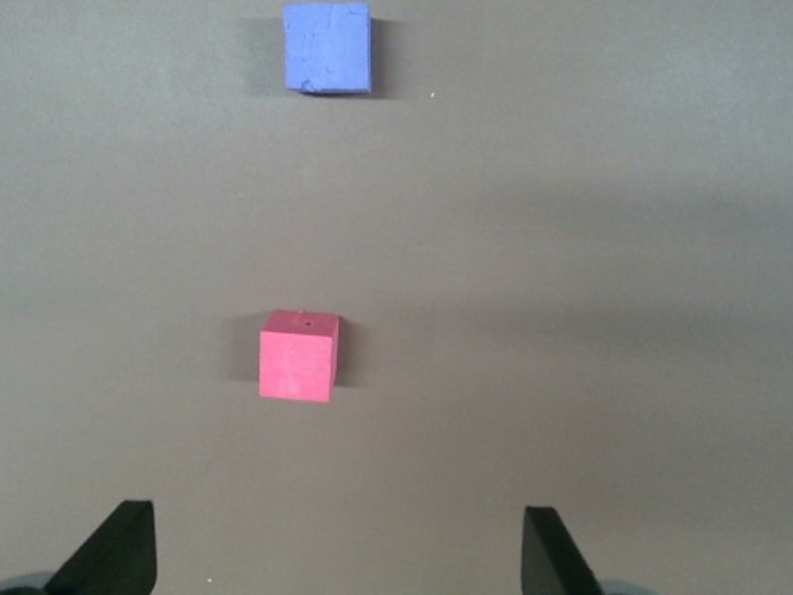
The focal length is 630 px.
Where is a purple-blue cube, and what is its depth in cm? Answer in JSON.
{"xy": [327, 49], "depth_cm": 45.0}
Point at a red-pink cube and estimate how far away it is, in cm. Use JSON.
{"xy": [297, 353], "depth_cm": 51.8}
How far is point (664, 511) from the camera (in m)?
0.615
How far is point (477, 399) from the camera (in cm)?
58.7
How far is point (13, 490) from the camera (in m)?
0.628
